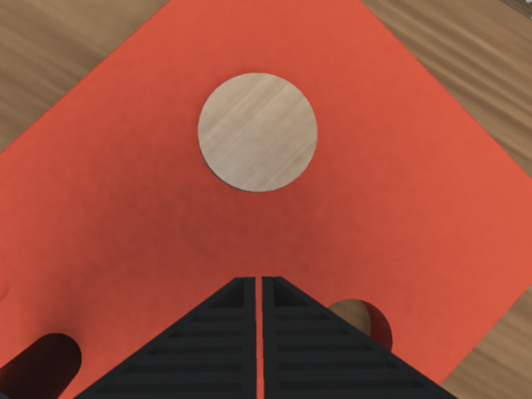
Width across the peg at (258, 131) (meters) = 0.04
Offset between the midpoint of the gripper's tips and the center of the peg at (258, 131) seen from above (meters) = 0.04
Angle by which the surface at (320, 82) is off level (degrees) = 0
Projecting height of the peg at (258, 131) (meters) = 0.01
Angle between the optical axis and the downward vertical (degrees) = 7
